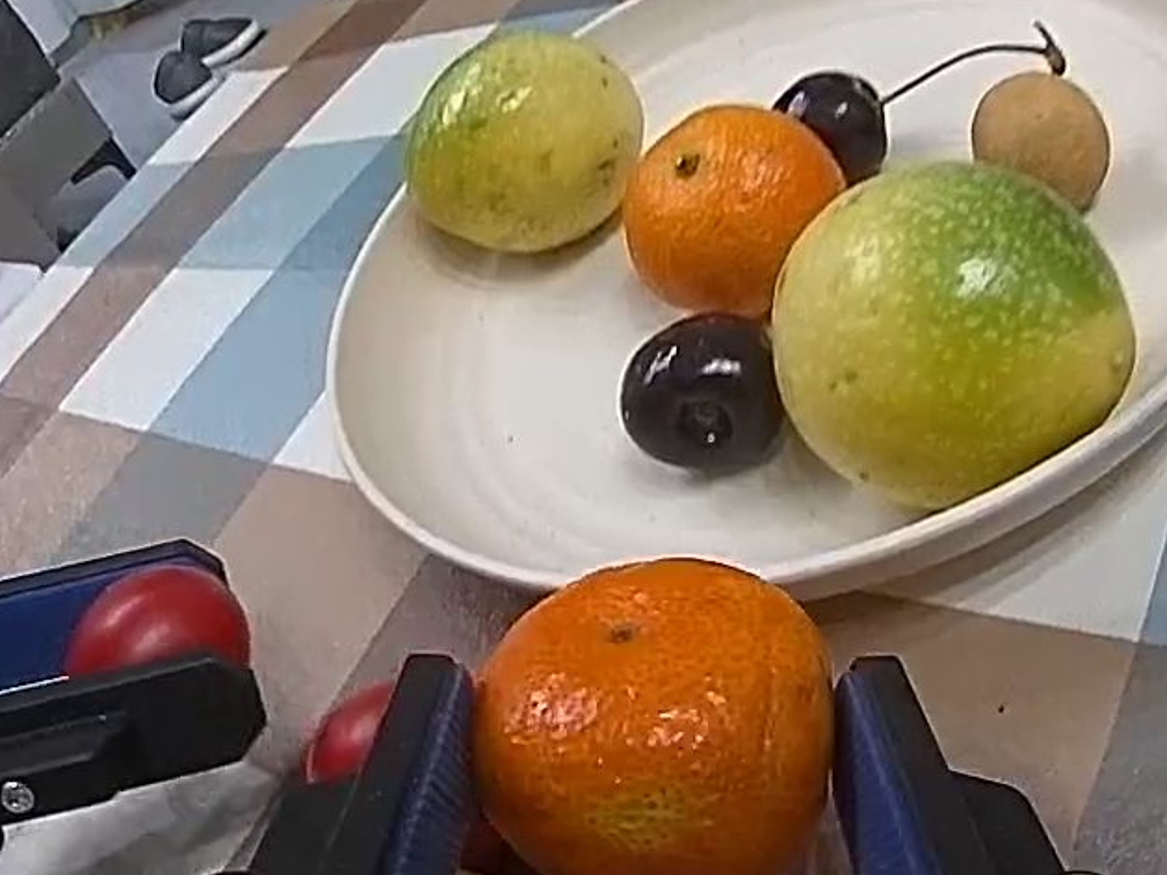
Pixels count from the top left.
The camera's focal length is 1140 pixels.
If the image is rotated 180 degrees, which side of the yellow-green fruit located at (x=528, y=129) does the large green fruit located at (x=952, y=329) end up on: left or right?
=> left
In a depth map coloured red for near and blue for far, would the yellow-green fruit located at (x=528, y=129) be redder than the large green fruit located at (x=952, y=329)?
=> no
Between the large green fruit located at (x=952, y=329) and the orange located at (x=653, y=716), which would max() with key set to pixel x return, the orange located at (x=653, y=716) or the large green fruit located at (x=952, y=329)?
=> the large green fruit
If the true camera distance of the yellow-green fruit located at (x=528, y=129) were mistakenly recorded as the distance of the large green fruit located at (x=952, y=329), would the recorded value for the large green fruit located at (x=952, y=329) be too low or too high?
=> too high
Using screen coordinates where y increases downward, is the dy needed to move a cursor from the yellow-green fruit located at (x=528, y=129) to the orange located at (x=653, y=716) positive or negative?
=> positive
